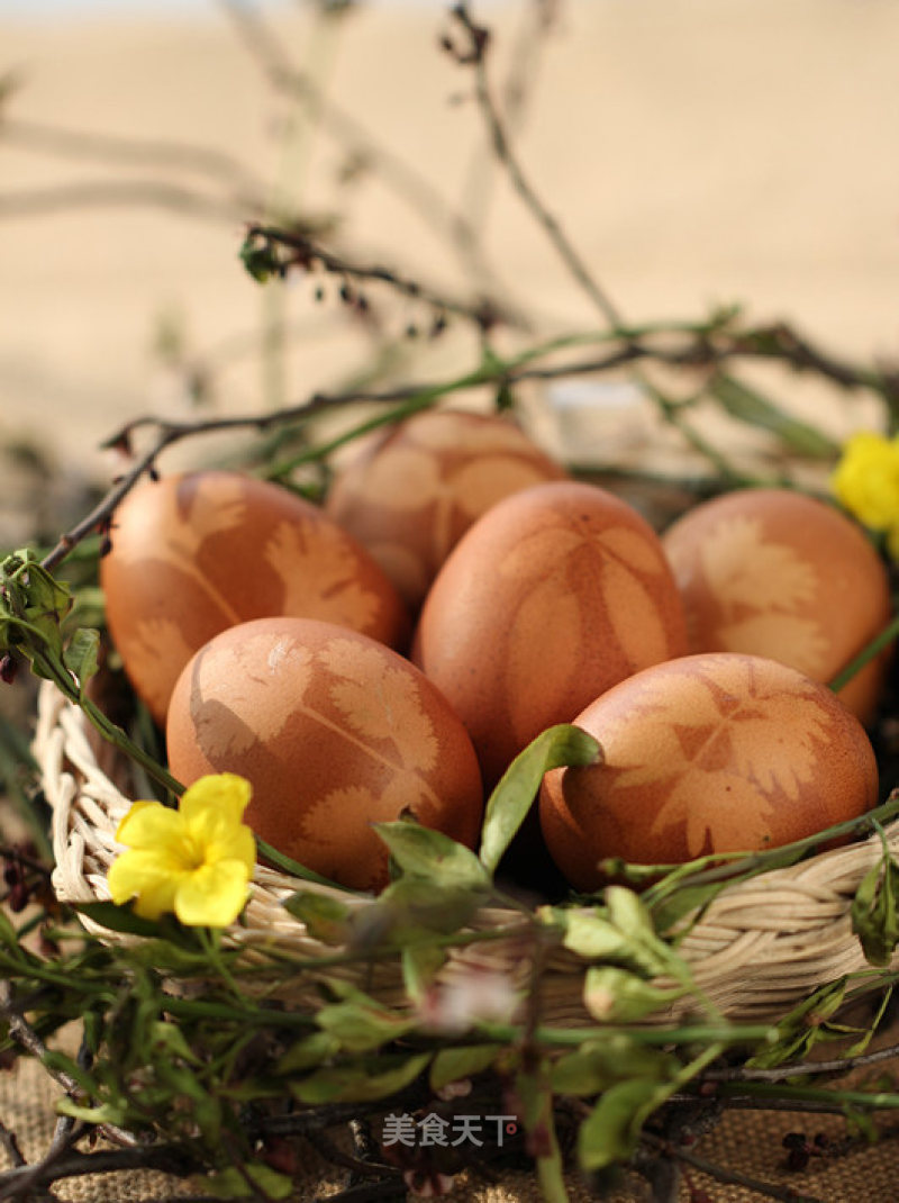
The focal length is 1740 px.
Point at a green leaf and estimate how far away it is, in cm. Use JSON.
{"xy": [528, 785], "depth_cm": 26.9}
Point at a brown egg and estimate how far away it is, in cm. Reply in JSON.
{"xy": [706, 768], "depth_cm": 29.0}
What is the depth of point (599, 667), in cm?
32.3
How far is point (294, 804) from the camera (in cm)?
29.4
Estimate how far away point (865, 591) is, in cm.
37.2
